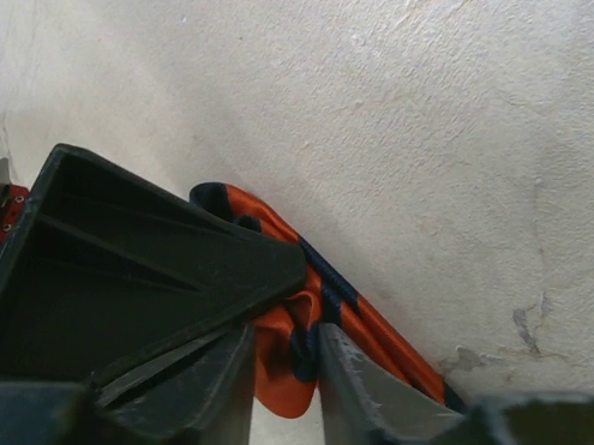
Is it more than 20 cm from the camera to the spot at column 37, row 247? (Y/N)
N
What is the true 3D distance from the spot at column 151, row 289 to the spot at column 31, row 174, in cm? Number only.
28
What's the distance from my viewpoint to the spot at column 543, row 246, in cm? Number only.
12
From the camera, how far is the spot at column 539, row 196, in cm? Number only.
11
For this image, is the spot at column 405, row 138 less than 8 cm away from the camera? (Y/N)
N
